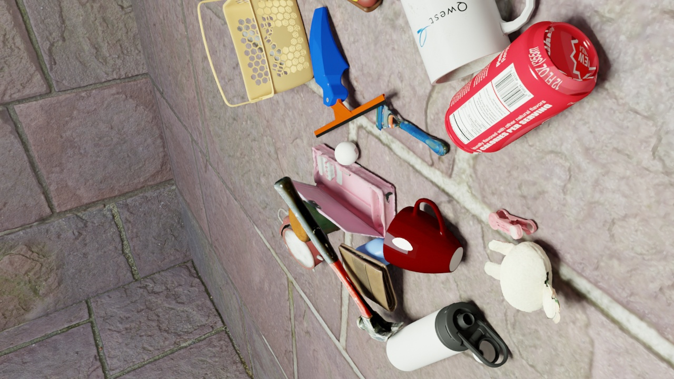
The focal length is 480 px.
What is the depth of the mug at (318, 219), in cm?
99.1
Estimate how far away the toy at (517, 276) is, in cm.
53.0
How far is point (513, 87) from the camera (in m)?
0.415
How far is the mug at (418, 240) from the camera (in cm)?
65.3
